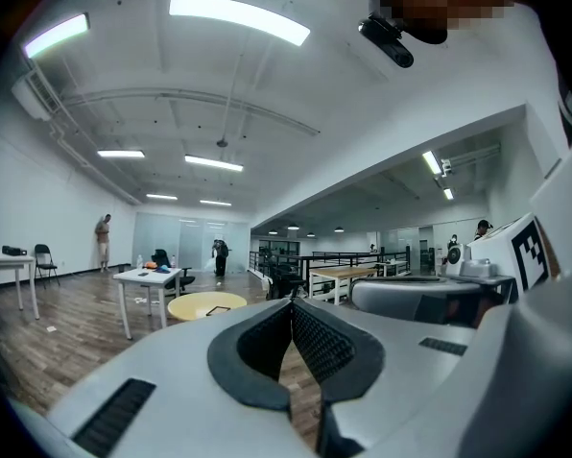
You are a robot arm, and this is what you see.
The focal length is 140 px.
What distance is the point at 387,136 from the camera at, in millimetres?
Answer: 1339 millimetres
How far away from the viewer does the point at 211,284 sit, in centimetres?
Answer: 398.6 centimetres
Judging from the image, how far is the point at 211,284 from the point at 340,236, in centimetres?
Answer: 630.2 centimetres
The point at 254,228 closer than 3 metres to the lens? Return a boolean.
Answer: false
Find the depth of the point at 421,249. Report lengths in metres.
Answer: 5.738 metres
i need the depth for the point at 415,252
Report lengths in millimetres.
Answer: 5691 millimetres
